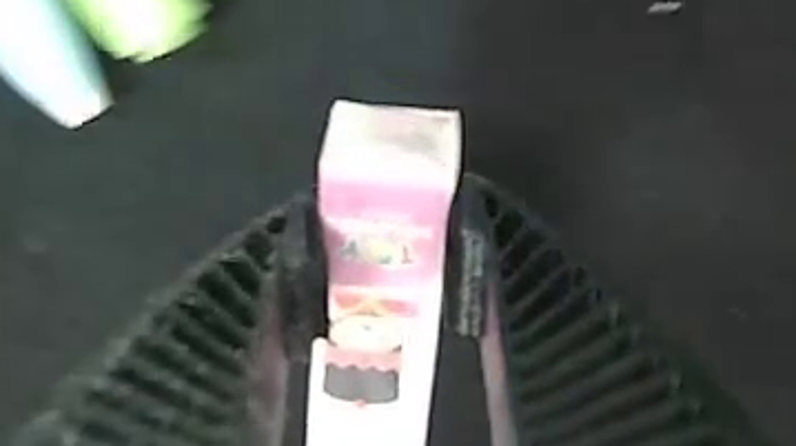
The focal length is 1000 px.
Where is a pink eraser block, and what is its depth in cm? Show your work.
Position in the image: (389, 171)
Edge pixels: (330, 307), (440, 318)
Span in pixels = sqrt((440 - 330)^2 + (318 - 307)^2) = 111 px
Actual span ≈ 1.4 cm
Distance from the camera = focal length * actual span / span in pixels = 1000 * 1.4 / 111 = 12.6 cm
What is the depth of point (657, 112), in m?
0.162
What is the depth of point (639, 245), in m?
0.171
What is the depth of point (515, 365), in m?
0.104
